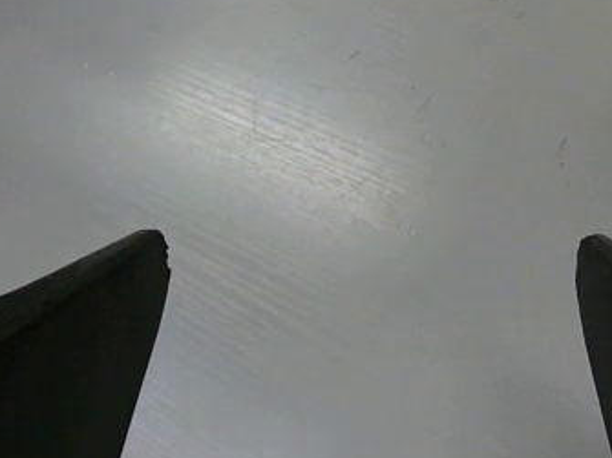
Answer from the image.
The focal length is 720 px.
Measure how much further back the spot at 126,135 is relative to the spot at 525,336. Answer in inches. Return JSON.
Answer:
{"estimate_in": 2.8}
Tell me how far into the scene the spot at 159,104 sits, measured from the camera. Answer in inches. Return JSON.
Answer:
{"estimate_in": 15.7}
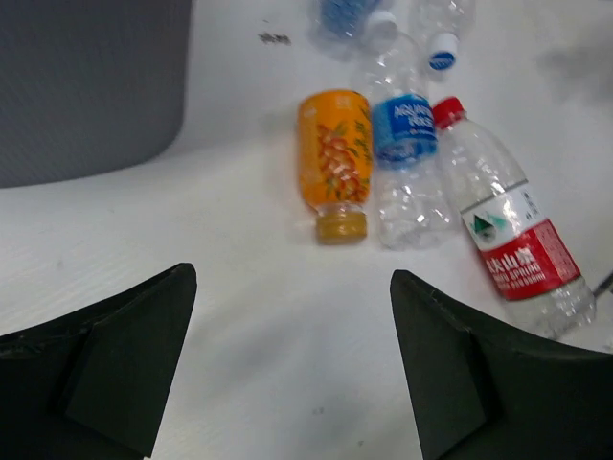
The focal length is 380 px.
Measure how much further back the spot at 208,221 is relative to the spot at 33,57. Answer in inches. Return JSON.
Answer:
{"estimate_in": 5.3}
Tell me how far into the scene the spot at 359,242 sits, measured from the camera. Answer in inches. Return JSON.
Answer:
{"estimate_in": 12.8}
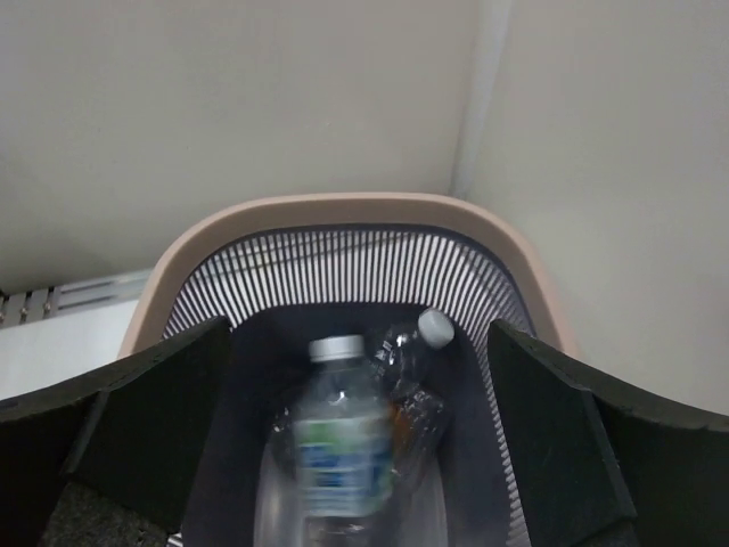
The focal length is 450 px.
Measure how much further back the spot at 14,219 is relative to the spot at 193,244. Answer in inches. Return JSON.
Answer:
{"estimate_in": 11.3}
Tell me how far into the scene the spot at 361,443 sits, measured from the camera. Answer in inches. Return JSON.
Answer:
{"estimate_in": 15.1}
